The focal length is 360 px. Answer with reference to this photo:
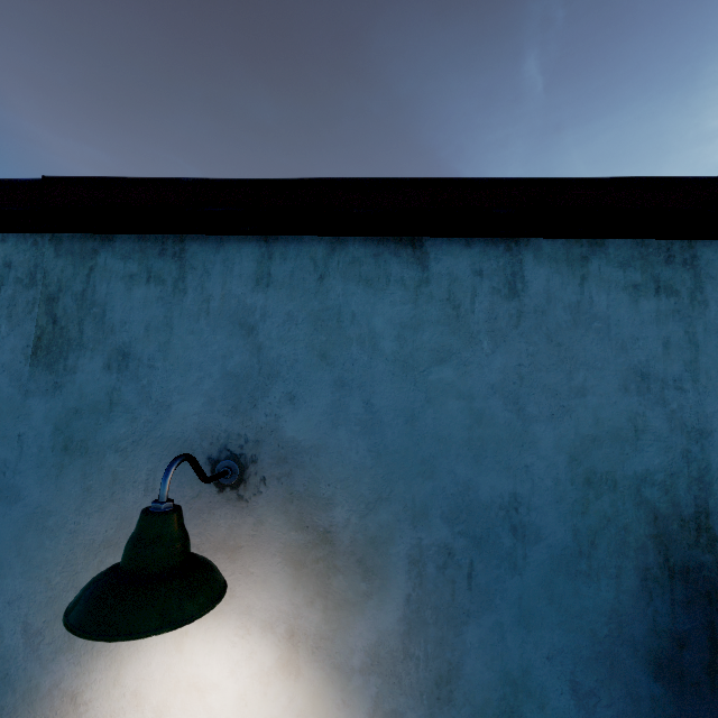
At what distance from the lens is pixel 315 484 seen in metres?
1.69

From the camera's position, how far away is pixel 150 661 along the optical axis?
1648 millimetres

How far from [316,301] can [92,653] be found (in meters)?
1.96

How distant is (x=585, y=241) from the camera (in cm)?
173

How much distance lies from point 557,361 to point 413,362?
662 millimetres

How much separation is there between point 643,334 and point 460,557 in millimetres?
1314

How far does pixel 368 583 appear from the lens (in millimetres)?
1616

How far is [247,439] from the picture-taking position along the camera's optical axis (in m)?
1.74

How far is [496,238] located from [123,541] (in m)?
2.33

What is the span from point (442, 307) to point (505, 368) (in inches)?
16.1

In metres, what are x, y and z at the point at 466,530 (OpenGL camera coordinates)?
(0.48, -0.77, -1.61)

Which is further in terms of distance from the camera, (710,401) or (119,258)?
(119,258)

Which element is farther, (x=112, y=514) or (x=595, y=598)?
(x=112, y=514)

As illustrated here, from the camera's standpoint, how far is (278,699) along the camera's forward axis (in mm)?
1588

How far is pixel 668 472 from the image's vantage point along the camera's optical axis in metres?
1.58

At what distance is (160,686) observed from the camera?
5.36 ft

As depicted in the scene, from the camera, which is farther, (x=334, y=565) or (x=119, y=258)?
(x=119, y=258)

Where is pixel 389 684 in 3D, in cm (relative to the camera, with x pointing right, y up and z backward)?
(13, -142, -156)

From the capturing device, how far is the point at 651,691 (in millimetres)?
1482

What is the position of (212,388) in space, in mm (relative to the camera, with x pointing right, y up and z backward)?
(-726, -148, -1781)

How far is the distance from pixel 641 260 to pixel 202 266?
2.15 m
